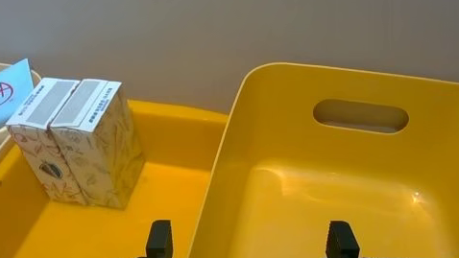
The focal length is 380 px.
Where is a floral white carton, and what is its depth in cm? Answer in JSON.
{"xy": [94, 132], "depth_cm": 27.5}
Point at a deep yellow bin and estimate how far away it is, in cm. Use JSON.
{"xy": [438, 188], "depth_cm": 34.5}
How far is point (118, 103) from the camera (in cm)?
30.9
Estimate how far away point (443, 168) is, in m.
0.334
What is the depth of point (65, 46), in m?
0.353
